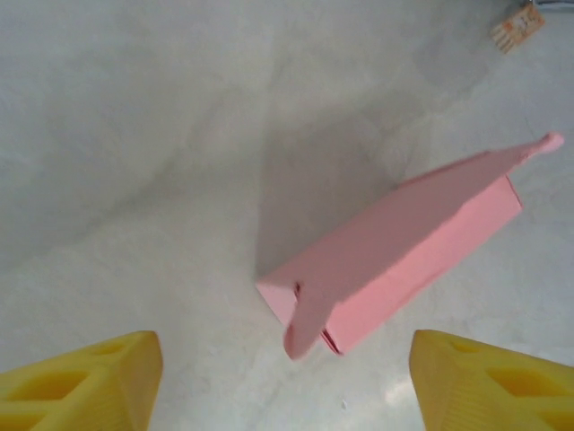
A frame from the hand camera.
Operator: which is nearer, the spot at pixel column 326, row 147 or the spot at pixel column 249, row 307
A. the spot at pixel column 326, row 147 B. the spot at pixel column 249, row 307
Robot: B. the spot at pixel column 249, row 307
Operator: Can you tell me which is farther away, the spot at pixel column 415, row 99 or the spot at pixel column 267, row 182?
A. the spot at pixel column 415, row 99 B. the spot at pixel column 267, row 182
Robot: A. the spot at pixel column 415, row 99
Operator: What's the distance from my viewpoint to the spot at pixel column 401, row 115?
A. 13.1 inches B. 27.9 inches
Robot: A. 13.1 inches
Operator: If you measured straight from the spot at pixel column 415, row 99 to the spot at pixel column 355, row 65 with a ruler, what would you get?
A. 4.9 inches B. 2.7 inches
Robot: B. 2.7 inches
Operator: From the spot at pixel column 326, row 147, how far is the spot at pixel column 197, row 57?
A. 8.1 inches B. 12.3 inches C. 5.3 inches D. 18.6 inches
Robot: C. 5.3 inches
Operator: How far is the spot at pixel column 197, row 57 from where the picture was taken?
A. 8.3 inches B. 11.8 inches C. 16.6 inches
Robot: B. 11.8 inches
